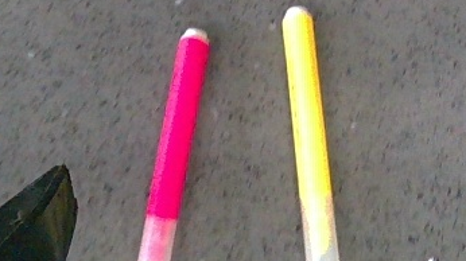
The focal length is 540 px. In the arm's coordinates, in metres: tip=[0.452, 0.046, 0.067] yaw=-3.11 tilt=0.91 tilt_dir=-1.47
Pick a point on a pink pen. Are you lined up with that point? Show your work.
Pink pen: pixel (193, 50)
Spot straight below the gripper: (284, 242)
Gap right in the picture ≈ -0.046 m
Gap up in the picture ≈ 0.095 m
Picture right, in the arm's axes = (cos(yaw), sin(yaw)) = (cos(-3.11), sin(-3.11)) = (-1.000, -0.032)
Picture up, in the arm's axes = (-sin(yaw), cos(yaw)) = (0.032, -1.000)
Move = gap right × picture right + gap up × picture up = -0.046 × (-1.000, -0.032) + 0.095 × (0.032, -1.000) = (0.049, -0.094) m
New position = tip + move = (0.452, 0.046) + (0.049, -0.094) = (0.501, -0.048) m
Length of the move = √(0.049² + (-0.094)²) = 0.106 m
Lined up (within 0.02 m)? 0.106 ≥ 0.02, so no
